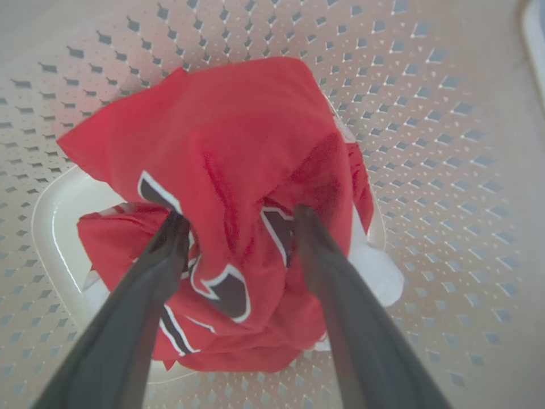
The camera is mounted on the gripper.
From where this photo was taken, how far away is the spot at pixel 372,120? Give it in centimetres.
17 cm
Checking: how far is the spot at pixel 322,38 from my camera right now? Give it in centimetres.
15 cm
basket visible? (yes/no)
Yes
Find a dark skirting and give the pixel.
Not in frame
